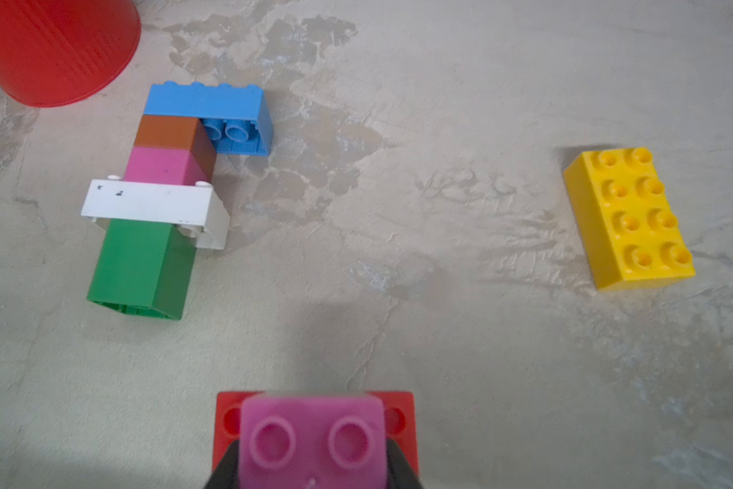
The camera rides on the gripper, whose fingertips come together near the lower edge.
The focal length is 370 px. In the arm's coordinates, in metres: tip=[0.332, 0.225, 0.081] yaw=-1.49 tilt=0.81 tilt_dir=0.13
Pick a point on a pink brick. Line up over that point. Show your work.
Pink brick: at (154, 166)
Where the gripper would land: (316, 467)
Error right in the picture ≈ -0.087 m
Error up in the picture ≈ 0.119 m
Picture right, in the arm's axes = (cos(yaw), sin(yaw)) = (cos(-1.49), sin(-1.49)) = (0.081, -0.997)
Picture up, in the arm's axes = (-sin(yaw), cos(yaw)) = (0.997, 0.081)
Move = error right × picture right + error up × picture up = -0.087 × (0.081, -0.997) + 0.119 × (0.997, 0.081) = (0.112, 0.096) m
New position = tip + move = (0.332, 0.225) + (0.112, 0.096) = (0.444, 0.321) m
Length of the move = √(0.112² + 0.096²) = 0.148 m
Lined up before the move (within 0.02 m)? 0.148 ≥ 0.02, so no
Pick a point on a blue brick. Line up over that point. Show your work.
Blue brick: at (231, 109)
Where the gripper would land: (316, 467)
Error right in the picture ≈ -0.049 m
Error up in the picture ≈ 0.151 m
Picture right, in the arm's axes = (cos(yaw), sin(yaw)) = (cos(-1.49), sin(-1.49)) = (0.081, -0.997)
Picture up, in the arm's axes = (-sin(yaw), cos(yaw)) = (0.997, 0.081)
Move = error right × picture right + error up × picture up = -0.049 × (0.081, -0.997) + 0.151 × (0.997, 0.081) = (0.147, 0.061) m
New position = tip + move = (0.332, 0.225) + (0.147, 0.061) = (0.479, 0.286) m
Length of the move = √(0.147² + 0.061²) = 0.159 m
Lined up before the move (within 0.02 m)? 0.159 ≥ 0.02, so no
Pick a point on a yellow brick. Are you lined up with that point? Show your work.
Yellow brick: at (639, 254)
Where the gripper would land: (316, 467)
Error right in the picture ≈ 0.147 m
Error up in the picture ≈ 0.075 m
Picture right, in the arm's axes = (cos(yaw), sin(yaw)) = (cos(-1.49), sin(-1.49)) = (0.081, -0.997)
Picture up, in the arm's axes = (-sin(yaw), cos(yaw)) = (0.997, 0.081)
Move = error right × picture right + error up × picture up = 0.147 × (0.081, -0.997) + 0.075 × (0.997, 0.081) = (0.087, -0.140) m
New position = tip + move = (0.332, 0.225) + (0.087, -0.140) = (0.419, 0.085) m
Length of the move = √(0.087² + (-0.140)²) = 0.165 m
Lined up (within 0.02 m)? 0.165 ≥ 0.02, so no
